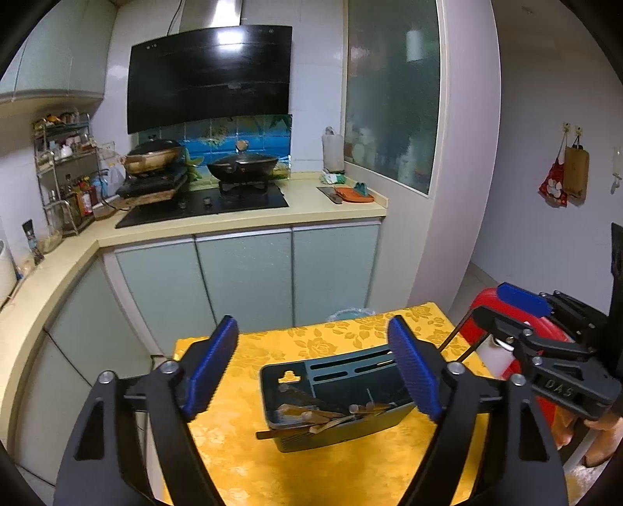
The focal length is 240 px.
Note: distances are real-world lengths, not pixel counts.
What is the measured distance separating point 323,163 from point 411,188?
0.69 meters

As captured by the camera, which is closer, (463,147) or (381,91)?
(463,147)

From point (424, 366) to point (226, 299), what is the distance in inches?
38.95

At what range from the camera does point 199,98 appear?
2.847 ft

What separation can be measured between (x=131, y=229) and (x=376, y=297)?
1115 mm

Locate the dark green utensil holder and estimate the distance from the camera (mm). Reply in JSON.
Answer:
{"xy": [335, 393], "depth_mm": 266}

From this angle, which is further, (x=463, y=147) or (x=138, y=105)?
(x=138, y=105)

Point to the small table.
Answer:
(351, 479)

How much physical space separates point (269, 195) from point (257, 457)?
3.118ft

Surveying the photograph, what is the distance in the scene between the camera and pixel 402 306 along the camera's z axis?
903mm

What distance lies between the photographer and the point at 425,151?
26.22 inches

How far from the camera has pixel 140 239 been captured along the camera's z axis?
727 millimetres

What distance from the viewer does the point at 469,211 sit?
28.72 inches

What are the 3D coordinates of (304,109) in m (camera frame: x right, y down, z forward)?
(-0.034, -0.827, 1.151)

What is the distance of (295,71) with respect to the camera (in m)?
1.02

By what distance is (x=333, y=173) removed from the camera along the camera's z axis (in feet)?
4.22

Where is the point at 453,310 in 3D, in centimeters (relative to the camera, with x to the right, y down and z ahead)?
(107.9, 38.9, 156.2)

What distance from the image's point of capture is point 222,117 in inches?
37.76

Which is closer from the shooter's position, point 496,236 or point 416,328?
point 416,328
